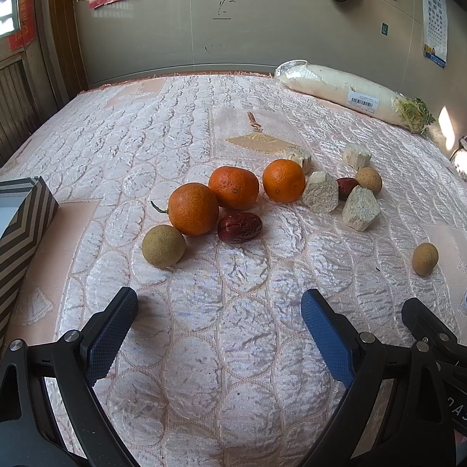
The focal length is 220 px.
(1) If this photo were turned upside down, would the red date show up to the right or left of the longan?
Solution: left
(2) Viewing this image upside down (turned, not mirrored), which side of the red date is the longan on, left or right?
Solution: right
